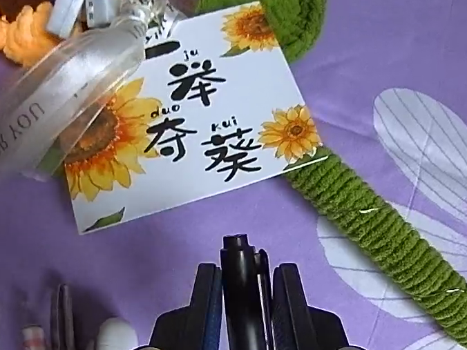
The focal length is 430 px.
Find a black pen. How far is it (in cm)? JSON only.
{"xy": [243, 266], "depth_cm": 11.6}
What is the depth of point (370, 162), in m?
0.21
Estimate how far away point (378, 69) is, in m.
0.24
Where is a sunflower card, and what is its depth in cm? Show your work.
Position in the image: (213, 116)
Edges: (77, 144), (293, 79)
Size in the image = sqrt((293 - 77)**2 + (144 - 79)**2) = 226 px
Actual size ~ 10.2 cm
Distance from the camera = focal length * actual size / size in the image = 430 * 10.2 / 226 = 19.4 cm
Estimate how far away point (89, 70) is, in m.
0.16
